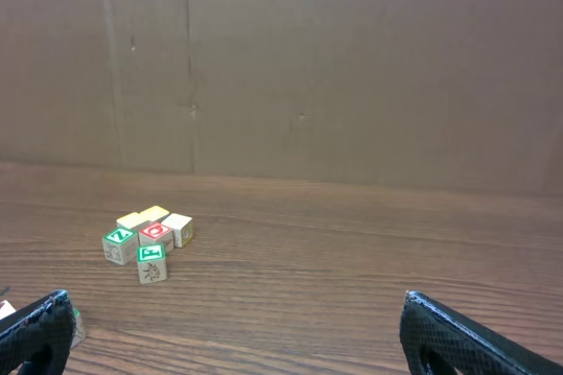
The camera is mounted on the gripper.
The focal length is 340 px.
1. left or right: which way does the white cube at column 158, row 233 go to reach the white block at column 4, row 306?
left
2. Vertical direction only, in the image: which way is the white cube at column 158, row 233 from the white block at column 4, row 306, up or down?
up
